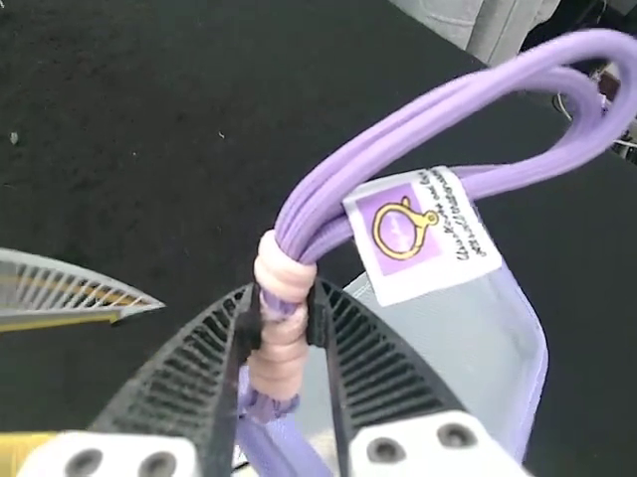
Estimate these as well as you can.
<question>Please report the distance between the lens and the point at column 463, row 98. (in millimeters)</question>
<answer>Roughly 101 millimeters from the viewpoint.</answer>
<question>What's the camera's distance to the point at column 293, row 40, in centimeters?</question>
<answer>I'd estimate 39.0 centimeters.</answer>
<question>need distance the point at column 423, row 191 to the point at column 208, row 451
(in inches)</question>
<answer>About 2.9 inches.</answer>
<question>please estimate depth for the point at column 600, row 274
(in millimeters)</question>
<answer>About 351 millimeters.</answer>
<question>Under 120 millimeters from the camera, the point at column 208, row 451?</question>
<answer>Yes</answer>
